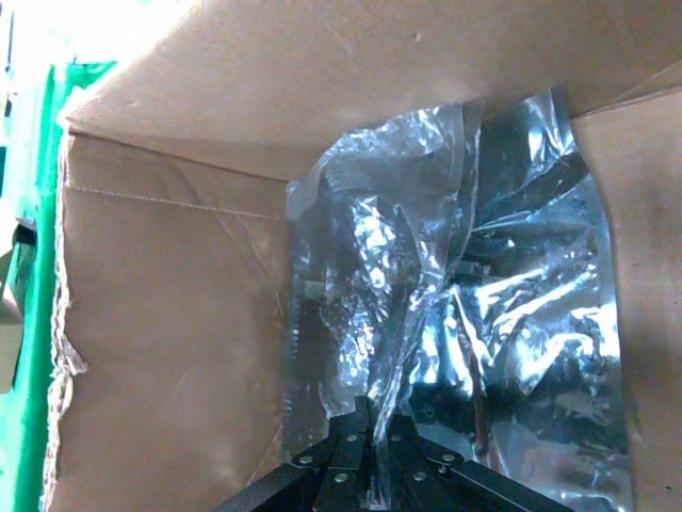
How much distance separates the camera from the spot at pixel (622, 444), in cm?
16.2 cm, roughly.

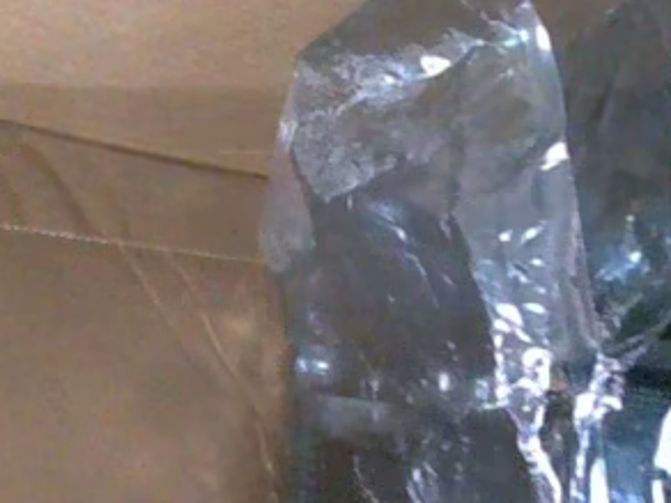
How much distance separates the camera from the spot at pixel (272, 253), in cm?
27.2 cm, roughly.

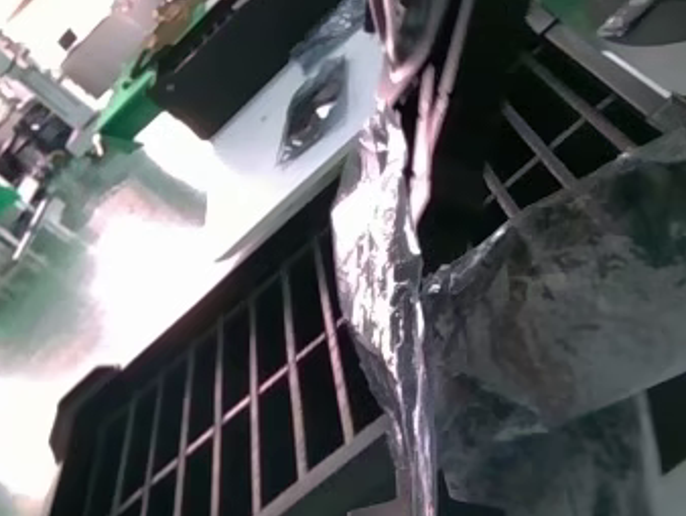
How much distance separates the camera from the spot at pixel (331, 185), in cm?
68.0 cm, roughly.

